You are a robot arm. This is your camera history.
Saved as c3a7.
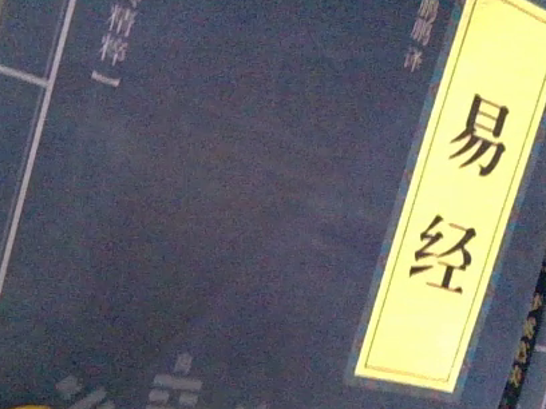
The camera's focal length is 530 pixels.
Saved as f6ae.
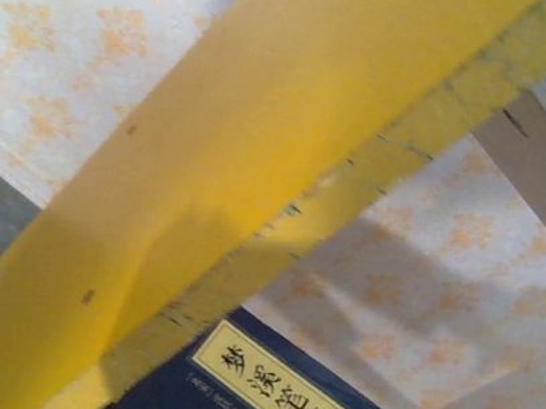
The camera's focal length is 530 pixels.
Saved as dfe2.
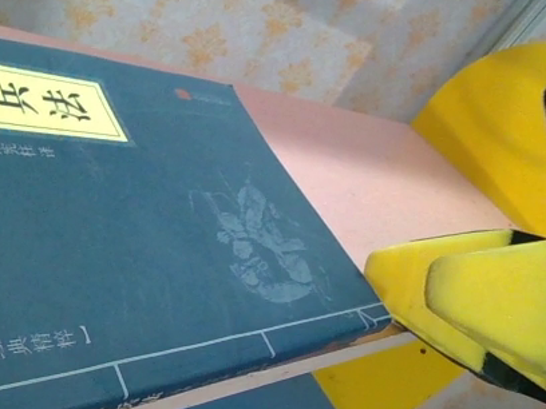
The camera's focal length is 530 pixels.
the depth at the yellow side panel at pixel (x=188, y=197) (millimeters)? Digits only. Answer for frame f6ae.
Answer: 151
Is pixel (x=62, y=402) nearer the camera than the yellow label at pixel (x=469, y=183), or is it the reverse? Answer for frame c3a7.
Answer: pixel (x=62, y=402)
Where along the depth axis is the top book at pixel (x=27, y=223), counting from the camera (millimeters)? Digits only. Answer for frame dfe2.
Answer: 120
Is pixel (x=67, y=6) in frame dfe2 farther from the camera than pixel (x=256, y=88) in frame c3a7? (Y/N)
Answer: Y.
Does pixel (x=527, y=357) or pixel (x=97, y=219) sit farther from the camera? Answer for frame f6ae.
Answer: pixel (x=527, y=357)
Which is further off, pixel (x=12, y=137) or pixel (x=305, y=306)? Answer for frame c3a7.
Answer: pixel (x=305, y=306)
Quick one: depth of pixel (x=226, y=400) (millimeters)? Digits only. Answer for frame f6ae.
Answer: 259
